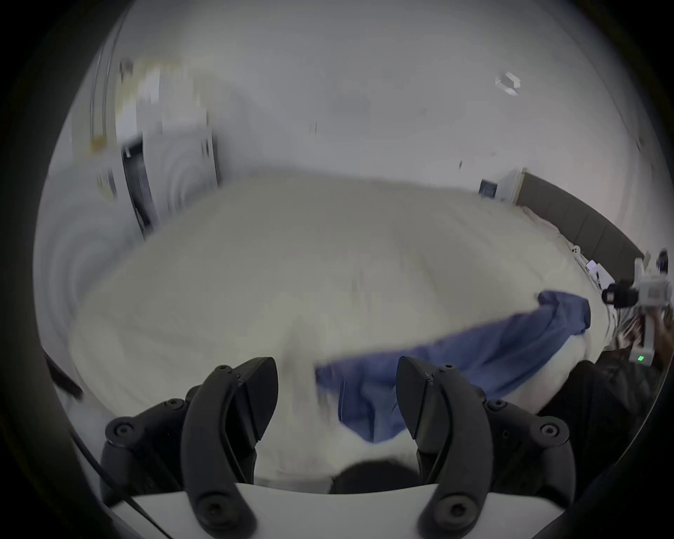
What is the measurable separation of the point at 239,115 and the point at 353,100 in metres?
0.691

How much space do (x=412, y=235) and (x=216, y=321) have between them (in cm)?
50.4

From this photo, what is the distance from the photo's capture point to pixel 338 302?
0.327 metres

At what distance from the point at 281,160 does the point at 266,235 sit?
837 millimetres

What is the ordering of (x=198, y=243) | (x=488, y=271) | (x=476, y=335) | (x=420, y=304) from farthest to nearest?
1. (x=198, y=243)
2. (x=488, y=271)
3. (x=420, y=304)
4. (x=476, y=335)

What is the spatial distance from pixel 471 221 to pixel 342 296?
67.3 cm

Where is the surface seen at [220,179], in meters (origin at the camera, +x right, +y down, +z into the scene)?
(-0.797, -0.622, 1.117)

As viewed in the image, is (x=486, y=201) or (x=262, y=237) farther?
(x=486, y=201)

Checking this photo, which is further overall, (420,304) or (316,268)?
(316,268)

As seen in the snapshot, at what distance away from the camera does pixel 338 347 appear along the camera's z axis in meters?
0.261

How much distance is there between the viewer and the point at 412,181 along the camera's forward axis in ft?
3.799

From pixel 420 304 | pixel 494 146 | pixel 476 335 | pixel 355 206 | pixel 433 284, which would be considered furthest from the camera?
pixel 494 146

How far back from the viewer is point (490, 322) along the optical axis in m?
0.284

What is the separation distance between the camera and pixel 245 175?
1.117 meters

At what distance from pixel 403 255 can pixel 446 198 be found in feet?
2.462

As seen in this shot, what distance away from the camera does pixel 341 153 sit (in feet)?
3.497

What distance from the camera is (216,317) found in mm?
285

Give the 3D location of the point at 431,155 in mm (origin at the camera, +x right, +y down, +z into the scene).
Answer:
(603, -734, 1052)

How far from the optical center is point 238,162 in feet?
3.493

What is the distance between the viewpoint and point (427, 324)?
28.9cm

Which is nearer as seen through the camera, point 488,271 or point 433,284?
point 433,284

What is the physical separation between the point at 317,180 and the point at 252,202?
0.491 metres

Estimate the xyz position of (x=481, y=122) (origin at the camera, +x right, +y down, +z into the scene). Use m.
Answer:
(0.980, -1.010, 0.864)
